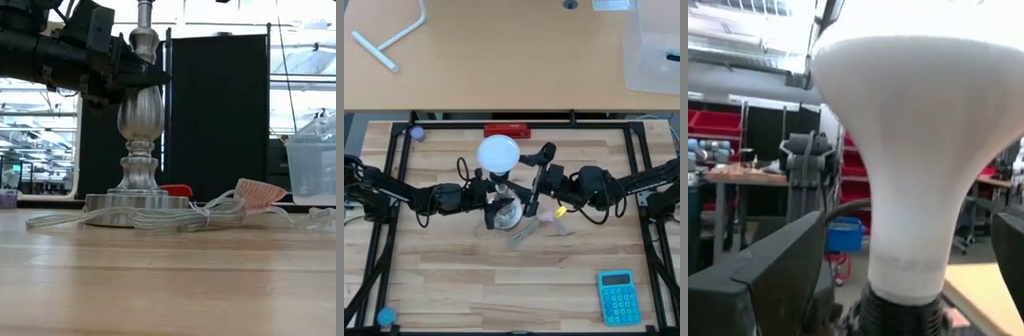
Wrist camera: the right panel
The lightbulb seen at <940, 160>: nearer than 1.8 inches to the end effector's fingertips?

Yes.

